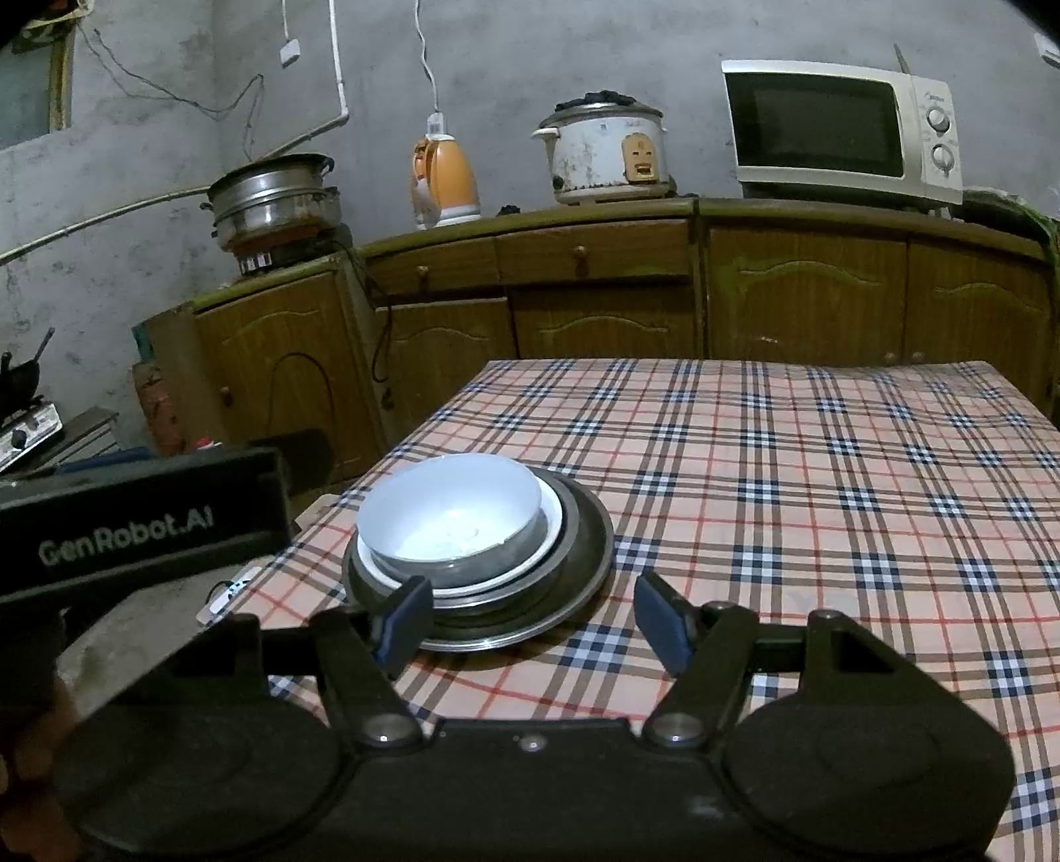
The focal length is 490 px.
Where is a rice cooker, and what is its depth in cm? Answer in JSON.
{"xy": [601, 138], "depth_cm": 85.4}
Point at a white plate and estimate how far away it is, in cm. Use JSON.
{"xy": [554, 534], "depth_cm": 33.8}
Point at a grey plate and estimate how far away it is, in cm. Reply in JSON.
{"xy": [580, 573], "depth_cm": 33.8}
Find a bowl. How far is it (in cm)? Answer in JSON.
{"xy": [450, 519], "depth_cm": 39.2}
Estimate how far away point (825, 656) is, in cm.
6.5
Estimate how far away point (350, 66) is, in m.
1.23
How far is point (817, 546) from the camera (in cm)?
34.8
